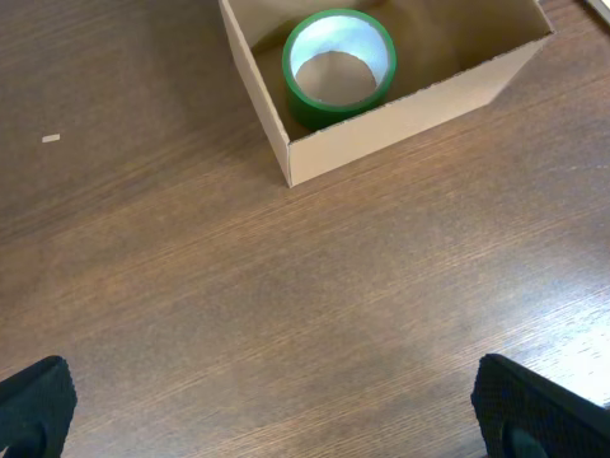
lateral offset of the green tape roll located at 342,31 from the gripper fingers, in centimeters?
5.3 cm to the right.
In the camera's picture, would you move the gripper up or down to point at the green tape roll located at 342,31?
Up.
How far back from the lens is the green tape roll located at 342,31, in centimeters?
~34.7 cm.
